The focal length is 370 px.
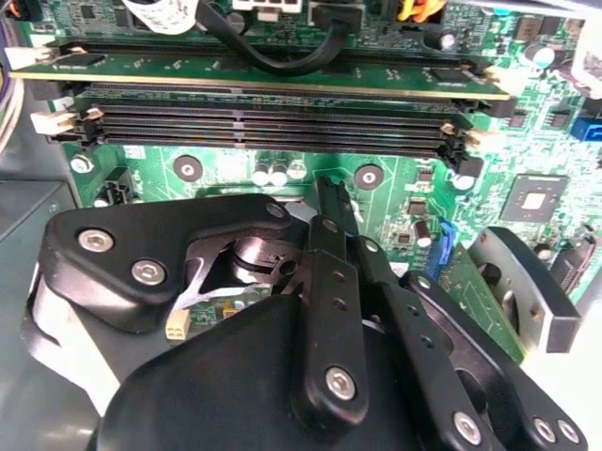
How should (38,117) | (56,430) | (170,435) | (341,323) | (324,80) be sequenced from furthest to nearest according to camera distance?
(56,430)
(38,117)
(324,80)
(341,323)
(170,435)

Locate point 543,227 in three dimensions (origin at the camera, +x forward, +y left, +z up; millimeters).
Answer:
(168, -111, -2)

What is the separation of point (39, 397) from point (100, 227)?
129mm

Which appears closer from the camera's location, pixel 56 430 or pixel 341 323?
pixel 341 323

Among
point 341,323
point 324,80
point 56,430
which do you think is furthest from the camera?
point 56,430

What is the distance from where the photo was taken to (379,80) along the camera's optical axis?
0.106m

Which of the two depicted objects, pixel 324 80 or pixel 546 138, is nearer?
pixel 324 80

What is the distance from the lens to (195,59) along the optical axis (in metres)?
0.113

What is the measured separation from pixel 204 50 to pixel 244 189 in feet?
0.188

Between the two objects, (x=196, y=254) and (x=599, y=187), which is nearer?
(x=196, y=254)

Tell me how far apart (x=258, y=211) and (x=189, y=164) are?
61 mm

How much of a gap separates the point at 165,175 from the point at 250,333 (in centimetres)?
10.4

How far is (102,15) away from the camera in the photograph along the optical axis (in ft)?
0.399

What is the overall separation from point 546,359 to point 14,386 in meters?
0.186

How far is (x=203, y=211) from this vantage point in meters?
0.095

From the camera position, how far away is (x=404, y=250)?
0.578 feet

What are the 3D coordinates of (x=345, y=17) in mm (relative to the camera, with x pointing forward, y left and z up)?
(101, -12, 57)

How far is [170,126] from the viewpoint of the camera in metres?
0.139

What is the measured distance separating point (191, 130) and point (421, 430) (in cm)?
12.0

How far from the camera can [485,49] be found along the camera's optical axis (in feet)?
0.413

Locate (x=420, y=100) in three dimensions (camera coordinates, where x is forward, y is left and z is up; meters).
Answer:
(0.131, -0.043, 0.044)

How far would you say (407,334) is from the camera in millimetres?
83

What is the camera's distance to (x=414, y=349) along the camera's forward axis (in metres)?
0.079
